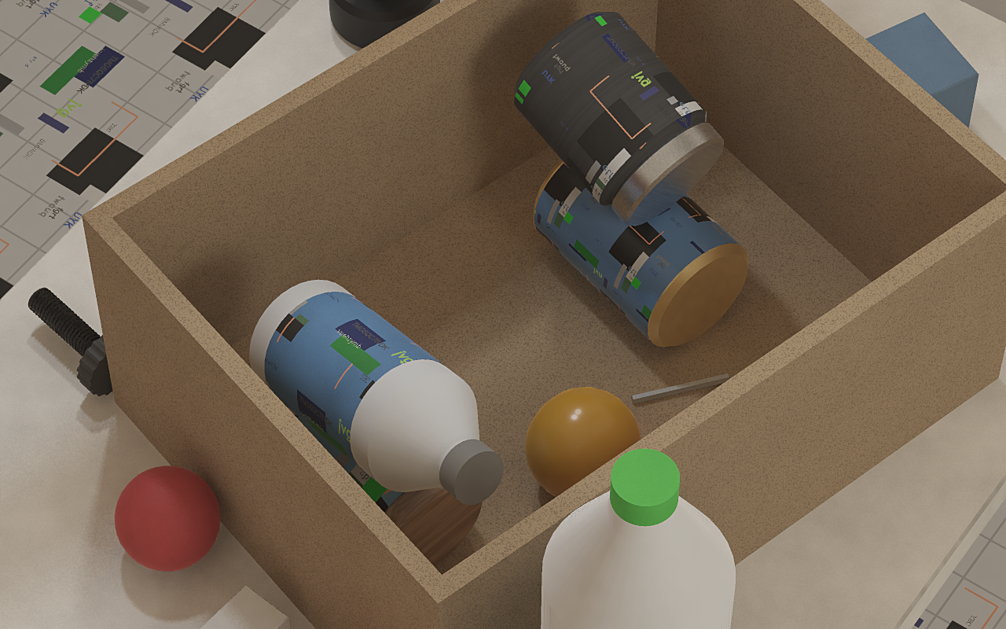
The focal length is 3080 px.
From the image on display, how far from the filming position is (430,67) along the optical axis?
170.0 cm

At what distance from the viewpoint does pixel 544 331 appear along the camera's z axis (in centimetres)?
176.0

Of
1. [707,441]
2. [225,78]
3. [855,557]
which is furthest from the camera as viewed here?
[225,78]

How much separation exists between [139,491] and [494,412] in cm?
21.3

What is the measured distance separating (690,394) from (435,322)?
0.153 m

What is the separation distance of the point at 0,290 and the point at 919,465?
4.106ft

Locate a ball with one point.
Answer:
(167, 518)

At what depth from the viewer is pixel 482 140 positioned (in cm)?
178.6

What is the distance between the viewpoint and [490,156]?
1.804m

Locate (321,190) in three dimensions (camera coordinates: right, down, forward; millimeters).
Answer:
(-101, -69, 1710)

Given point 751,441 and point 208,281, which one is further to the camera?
point 208,281

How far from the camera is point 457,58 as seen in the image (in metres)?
1.712

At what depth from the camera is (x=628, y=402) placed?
5.680 ft

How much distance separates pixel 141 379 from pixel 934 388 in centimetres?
43.4

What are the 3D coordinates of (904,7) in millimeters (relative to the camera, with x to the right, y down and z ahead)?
(249, -191, 1911)

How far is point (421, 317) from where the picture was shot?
1.766 metres

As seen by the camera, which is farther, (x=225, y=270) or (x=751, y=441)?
(x=225, y=270)

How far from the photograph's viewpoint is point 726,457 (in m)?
1.569
